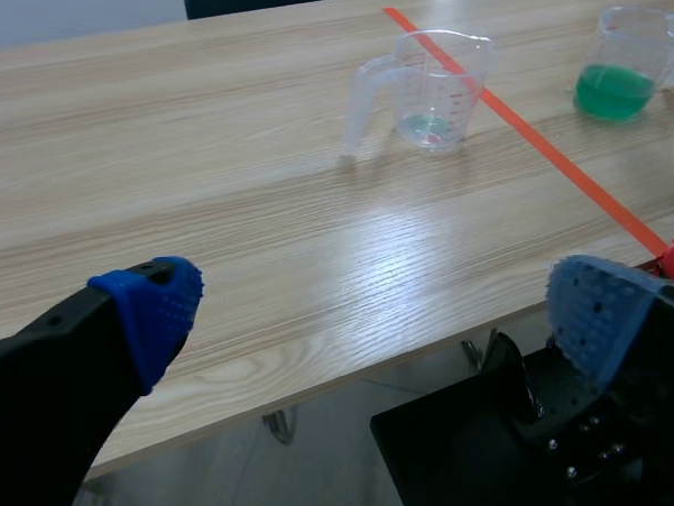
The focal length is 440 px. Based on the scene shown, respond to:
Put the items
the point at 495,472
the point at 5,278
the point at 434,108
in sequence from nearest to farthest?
the point at 5,278 < the point at 434,108 < the point at 495,472

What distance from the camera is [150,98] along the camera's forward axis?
507 millimetres

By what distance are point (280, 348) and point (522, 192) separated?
0.863 ft

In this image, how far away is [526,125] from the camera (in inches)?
18.67

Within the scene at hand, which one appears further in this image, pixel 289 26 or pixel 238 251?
pixel 289 26

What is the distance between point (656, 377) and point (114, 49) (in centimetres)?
67.8

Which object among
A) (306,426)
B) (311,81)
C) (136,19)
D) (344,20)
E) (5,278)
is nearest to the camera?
(5,278)

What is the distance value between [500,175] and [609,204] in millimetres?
99

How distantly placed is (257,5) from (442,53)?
0.390 m

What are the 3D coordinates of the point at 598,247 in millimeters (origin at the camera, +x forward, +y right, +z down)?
(363, 218, -5)

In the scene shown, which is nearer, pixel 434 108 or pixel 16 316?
pixel 16 316

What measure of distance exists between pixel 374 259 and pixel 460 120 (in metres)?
0.171

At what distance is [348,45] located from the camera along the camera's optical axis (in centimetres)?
59.5

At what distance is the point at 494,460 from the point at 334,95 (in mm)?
444

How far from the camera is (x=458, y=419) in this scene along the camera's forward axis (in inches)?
19.70

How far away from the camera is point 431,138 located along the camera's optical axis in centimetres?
43.2

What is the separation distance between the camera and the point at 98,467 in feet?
0.833

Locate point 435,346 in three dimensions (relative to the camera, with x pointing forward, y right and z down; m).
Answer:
(0.310, 0.070, 0.066)

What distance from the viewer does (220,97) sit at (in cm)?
50.9

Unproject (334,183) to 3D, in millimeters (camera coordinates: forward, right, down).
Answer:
(412, -2, -65)

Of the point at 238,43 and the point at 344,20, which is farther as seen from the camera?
the point at 344,20

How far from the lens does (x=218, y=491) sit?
0.893 metres

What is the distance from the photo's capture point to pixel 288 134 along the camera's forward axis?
0.462 meters
